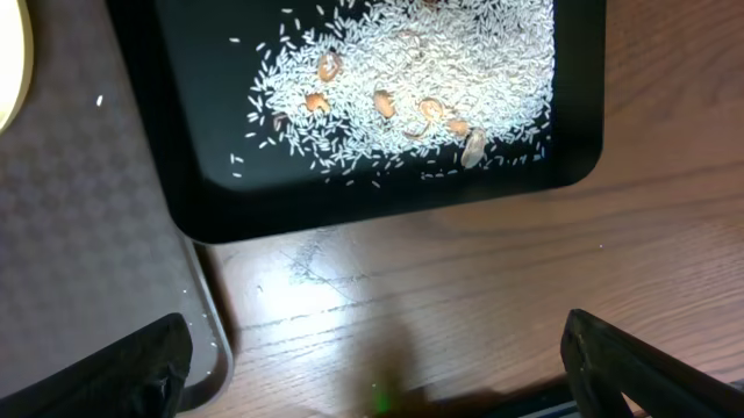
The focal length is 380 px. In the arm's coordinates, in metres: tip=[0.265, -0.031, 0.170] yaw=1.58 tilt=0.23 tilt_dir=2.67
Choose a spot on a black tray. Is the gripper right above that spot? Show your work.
Black tray: at (192, 70)
Where the gripper would land: (342, 200)
Gap right in the image ≈ -0.095 m
Gap up in the image ≈ 0.087 m
Image right, in the arm's axes = (cos(yaw), sin(yaw)) = (cos(1.58), sin(1.58)) = (-0.009, 1.000)
Image up, in the arm's axes = (-sin(yaw), cos(yaw)) = (-1.000, -0.009)
Move = gap right × image right + gap up × image up = -0.095 × (-0.009, 1.000) + 0.087 × (-1.000, -0.009) = (-0.086, -0.096) m
New position = tip + move = (0.265, -0.031) + (-0.086, -0.096) = (0.179, -0.127) m
Length of the move = √((-0.086)² + (-0.096)²) = 0.129 m
Lined up (within 0.02 m)? 0.129 ≥ 0.02, so no
